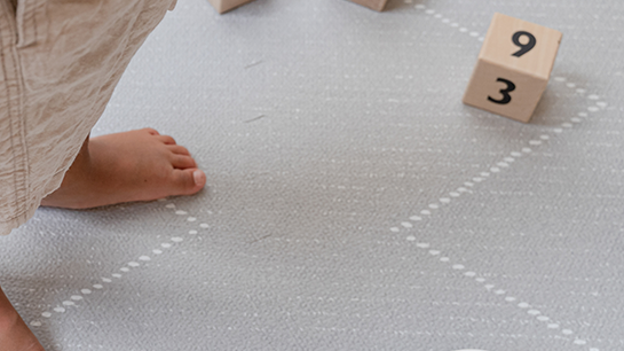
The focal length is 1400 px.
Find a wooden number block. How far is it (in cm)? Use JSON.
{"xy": [512, 68], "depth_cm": 91.8}
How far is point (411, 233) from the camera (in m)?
0.893
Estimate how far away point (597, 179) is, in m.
0.919
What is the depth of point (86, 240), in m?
0.890
